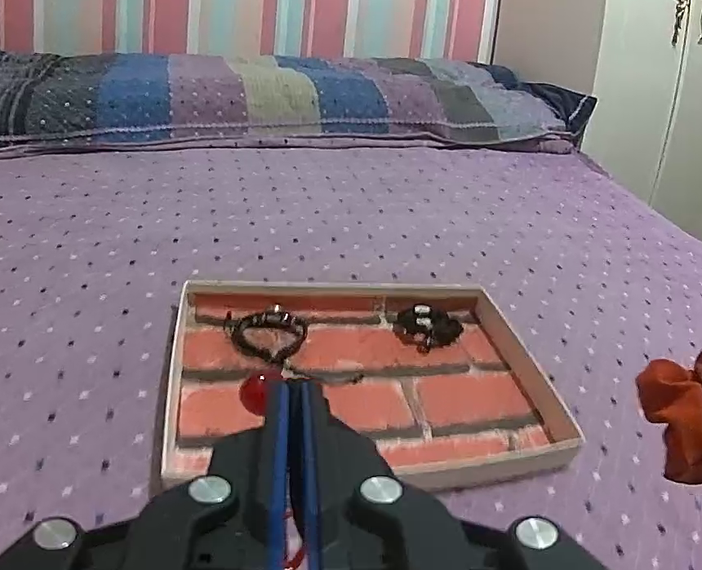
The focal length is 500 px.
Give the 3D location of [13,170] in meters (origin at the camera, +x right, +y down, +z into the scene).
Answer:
(-0.647, -0.219, 0.794)

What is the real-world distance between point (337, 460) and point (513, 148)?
4.324 feet

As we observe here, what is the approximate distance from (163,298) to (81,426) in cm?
19.5

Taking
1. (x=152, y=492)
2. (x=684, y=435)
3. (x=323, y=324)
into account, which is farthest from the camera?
(x=323, y=324)

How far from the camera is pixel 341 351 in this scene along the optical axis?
19.12 inches

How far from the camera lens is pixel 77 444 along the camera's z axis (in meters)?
0.335

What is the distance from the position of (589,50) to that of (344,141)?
81.6 centimetres

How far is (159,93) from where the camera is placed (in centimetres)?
96.0

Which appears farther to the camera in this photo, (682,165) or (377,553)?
(682,165)

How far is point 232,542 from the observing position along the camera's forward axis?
0.221 feet

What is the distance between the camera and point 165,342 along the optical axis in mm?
457

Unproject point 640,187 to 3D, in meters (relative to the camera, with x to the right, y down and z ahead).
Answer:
(0.990, -0.310, 1.480)

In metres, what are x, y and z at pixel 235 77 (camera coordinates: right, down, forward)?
(-0.253, -0.469, 1.042)

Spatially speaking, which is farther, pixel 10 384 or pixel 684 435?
pixel 10 384

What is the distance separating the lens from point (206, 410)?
0.392 m

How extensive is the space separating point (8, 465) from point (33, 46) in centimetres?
156.3

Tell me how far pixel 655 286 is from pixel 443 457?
20.71 inches

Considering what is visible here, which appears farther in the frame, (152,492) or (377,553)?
(152,492)

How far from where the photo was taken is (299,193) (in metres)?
0.839

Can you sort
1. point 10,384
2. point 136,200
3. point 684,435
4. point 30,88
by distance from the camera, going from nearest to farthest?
1. point 684,435
2. point 10,384
3. point 136,200
4. point 30,88

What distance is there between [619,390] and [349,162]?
0.706 m

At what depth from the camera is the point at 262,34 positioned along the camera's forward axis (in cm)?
150.0

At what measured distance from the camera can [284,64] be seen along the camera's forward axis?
1.299 metres
